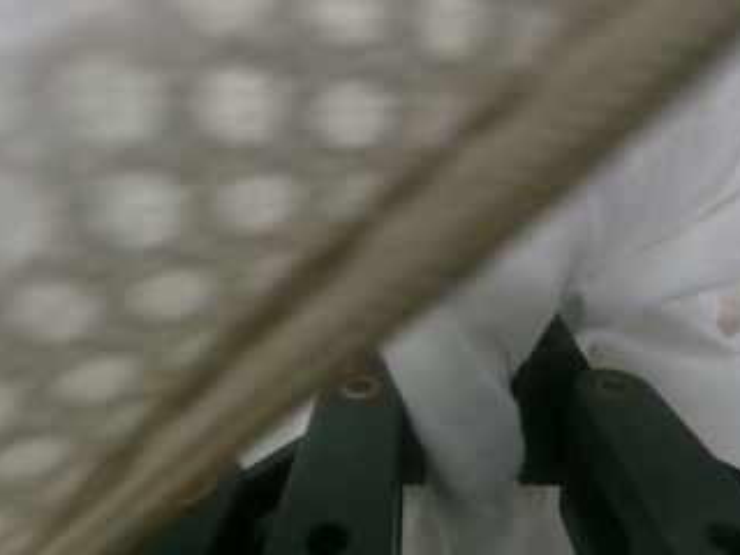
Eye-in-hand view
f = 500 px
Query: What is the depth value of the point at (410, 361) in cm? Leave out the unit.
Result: 7.7
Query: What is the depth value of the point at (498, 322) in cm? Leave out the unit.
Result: 8.0
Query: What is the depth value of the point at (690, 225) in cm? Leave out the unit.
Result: 10.8
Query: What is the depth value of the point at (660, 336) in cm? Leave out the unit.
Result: 11.0
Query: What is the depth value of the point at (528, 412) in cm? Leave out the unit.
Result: 7.5
